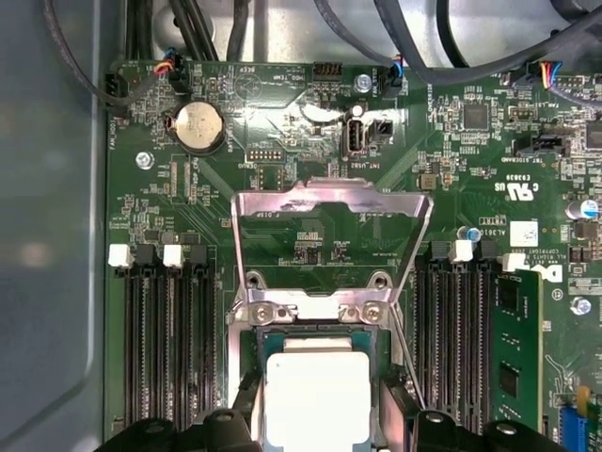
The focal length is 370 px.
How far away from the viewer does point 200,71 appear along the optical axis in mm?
163

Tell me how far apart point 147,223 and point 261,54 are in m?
0.097

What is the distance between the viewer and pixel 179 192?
16.1 cm

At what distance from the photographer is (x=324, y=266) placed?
0.538 ft

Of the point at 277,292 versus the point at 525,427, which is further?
the point at 277,292

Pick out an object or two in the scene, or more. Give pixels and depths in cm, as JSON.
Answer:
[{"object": "round coin battery", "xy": [199, 126], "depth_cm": 15.6}, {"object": "cpu", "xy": [316, 400], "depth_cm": 15.0}, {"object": "motherboard", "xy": [282, 131], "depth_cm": 16.4}]

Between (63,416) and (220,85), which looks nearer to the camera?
(63,416)

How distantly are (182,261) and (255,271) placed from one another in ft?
0.104

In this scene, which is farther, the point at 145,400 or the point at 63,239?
the point at 145,400

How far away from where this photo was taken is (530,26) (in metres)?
0.184

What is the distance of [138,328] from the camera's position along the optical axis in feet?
0.514

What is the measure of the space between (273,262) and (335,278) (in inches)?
1.11

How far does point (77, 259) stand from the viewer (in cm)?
14.2

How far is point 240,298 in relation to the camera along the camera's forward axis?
0.160m

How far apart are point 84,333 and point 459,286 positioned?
15.7cm

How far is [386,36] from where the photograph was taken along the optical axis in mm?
181

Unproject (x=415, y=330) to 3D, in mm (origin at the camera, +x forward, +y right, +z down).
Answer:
(163, 51, 44)

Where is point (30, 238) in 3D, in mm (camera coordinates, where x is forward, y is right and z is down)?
(115, -84, 2)
